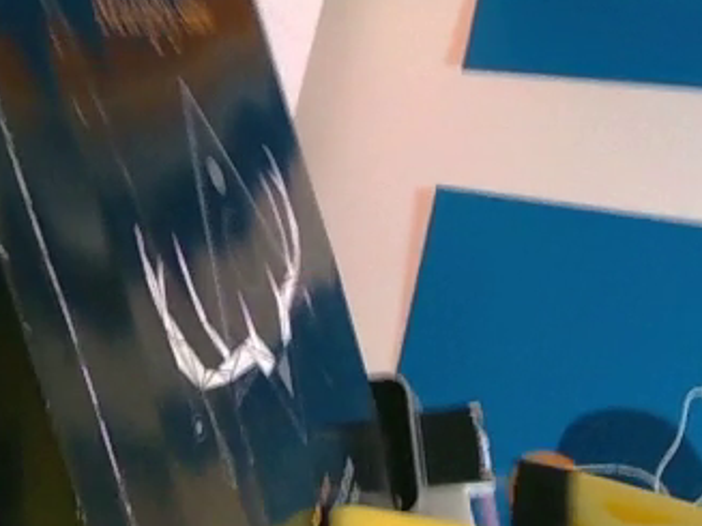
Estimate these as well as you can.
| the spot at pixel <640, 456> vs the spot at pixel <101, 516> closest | The spot at pixel <101, 516>. |
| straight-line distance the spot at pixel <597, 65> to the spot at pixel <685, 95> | 74 mm. |
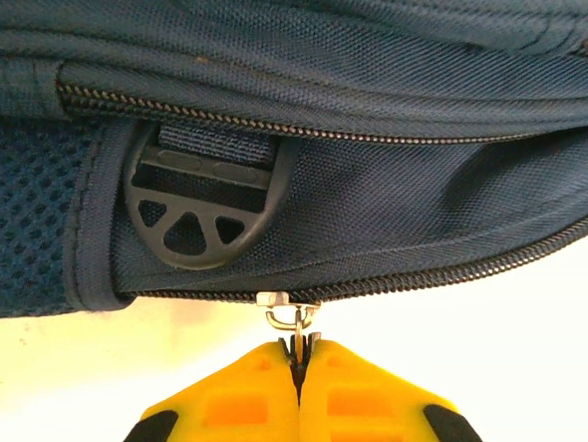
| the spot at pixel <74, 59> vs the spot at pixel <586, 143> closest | The spot at pixel <74, 59>. |
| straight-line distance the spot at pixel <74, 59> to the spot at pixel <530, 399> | 181 mm. |
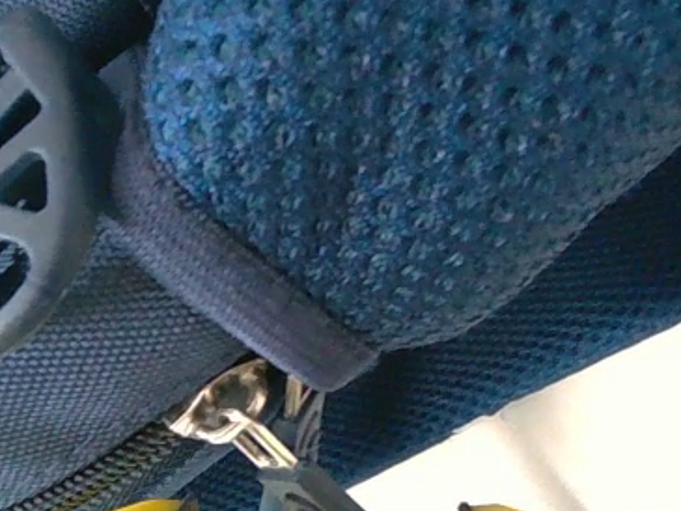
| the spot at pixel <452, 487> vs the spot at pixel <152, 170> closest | The spot at pixel <152, 170>. |
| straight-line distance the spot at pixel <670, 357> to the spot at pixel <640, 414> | 18 mm. |
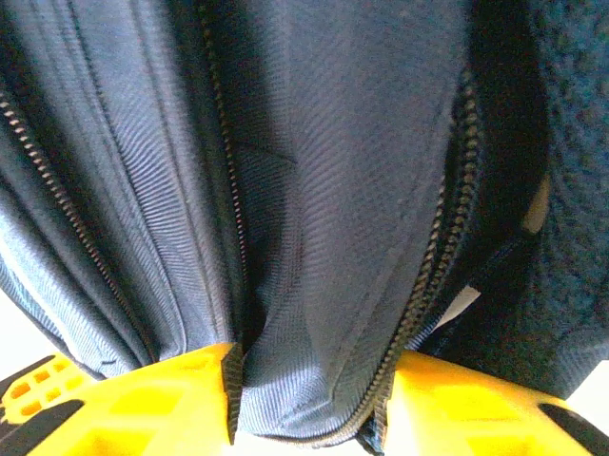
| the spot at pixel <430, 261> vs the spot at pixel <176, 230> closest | The spot at pixel <430, 261>. |
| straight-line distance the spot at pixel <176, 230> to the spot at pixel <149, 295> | 34 mm. |
